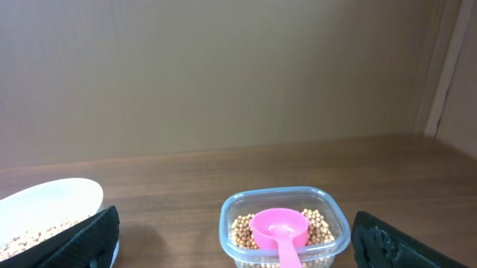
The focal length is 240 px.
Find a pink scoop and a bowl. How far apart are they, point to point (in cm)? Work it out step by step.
Pink scoop: at (279, 224), depth ≈ 34.6 cm
Bowl: at (300, 197), depth ≈ 36.3 cm
Offset in the image plane ≈ 4.9 cm
Depth offset = 36.3 - 34.6 = 1.7 cm
Distance = sqrt(offset in the image plane^2 + depth offset^2) = sqrt(4.9^2 + 1.7^2) = 5.2 cm
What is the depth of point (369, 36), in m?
0.563
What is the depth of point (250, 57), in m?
0.569
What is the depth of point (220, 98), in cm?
60.5
